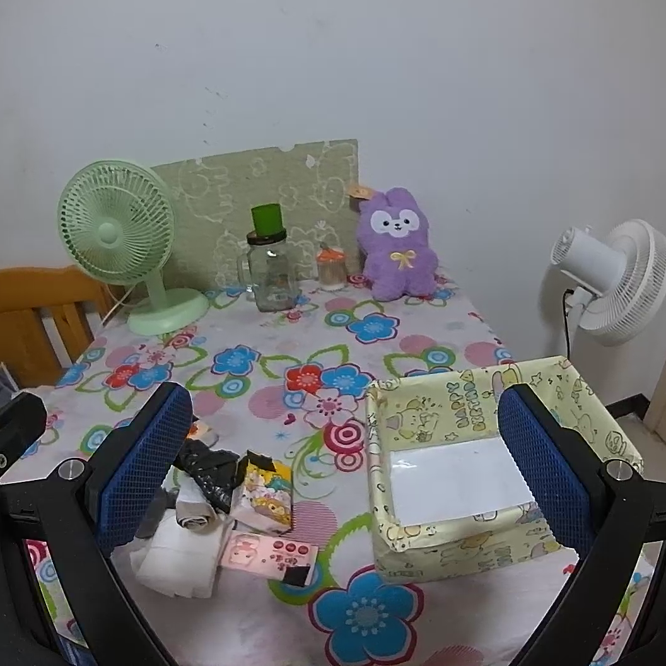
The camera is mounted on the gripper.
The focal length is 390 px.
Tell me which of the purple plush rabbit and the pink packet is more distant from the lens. The purple plush rabbit.
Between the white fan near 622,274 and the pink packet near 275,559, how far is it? 0.793 metres.
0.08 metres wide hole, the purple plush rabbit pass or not No.
